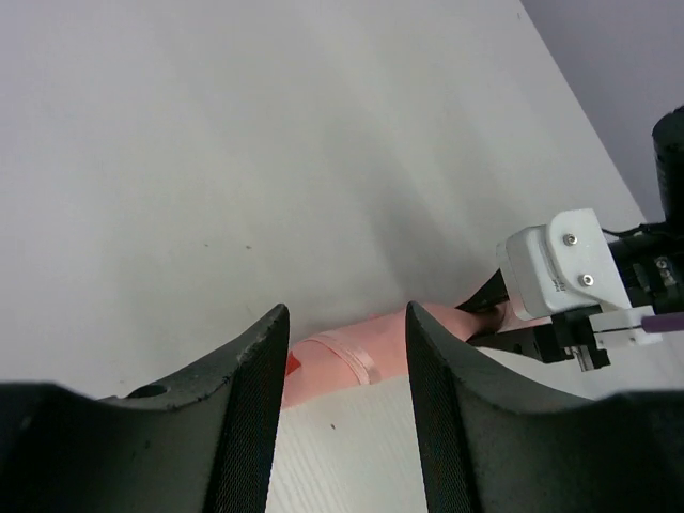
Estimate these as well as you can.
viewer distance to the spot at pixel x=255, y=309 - 28.6 cm.
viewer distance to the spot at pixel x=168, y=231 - 27.5 cm.
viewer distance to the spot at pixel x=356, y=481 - 28.0 cm.
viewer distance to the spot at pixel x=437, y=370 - 9.2 cm.
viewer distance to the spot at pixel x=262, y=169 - 32.4 cm.
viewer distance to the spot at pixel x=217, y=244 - 28.8 cm.
